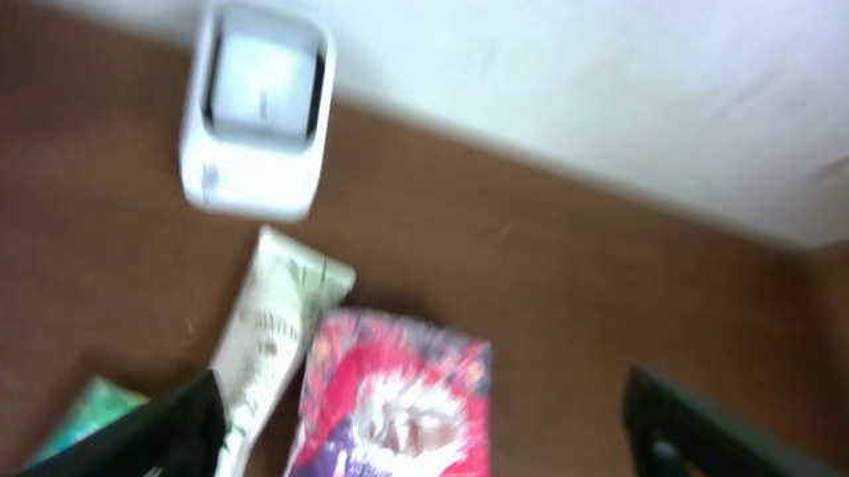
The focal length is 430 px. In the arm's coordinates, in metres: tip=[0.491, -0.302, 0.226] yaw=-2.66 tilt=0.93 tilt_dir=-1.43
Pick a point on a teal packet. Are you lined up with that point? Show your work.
Teal packet: at (108, 402)
Going straight down, the gripper lands at: (281, 411)
Error right in the image: about -0.096 m
Error up in the image: about 0.002 m
Image right, in the arm's axes = (cos(yaw), sin(yaw)) = (cos(-2.66), sin(-2.66)) = (-0.886, -0.463)
Image up, in the arm's axes = (-sin(yaw), cos(yaw)) = (0.463, -0.886)
Move = error right * image right + error up * image up = -0.096 * (-0.886, -0.463) + 0.002 * (0.463, -0.886) = (0.086, 0.043) m
Target = tip + move = (0.491, -0.302) + (0.086, 0.043) = (0.577, -0.259) m
Distance to move = sqrt(0.086^2 + 0.043^2) = 0.096 m
Lined up (within 0.02 m)? 0.096 >= 0.02, so no
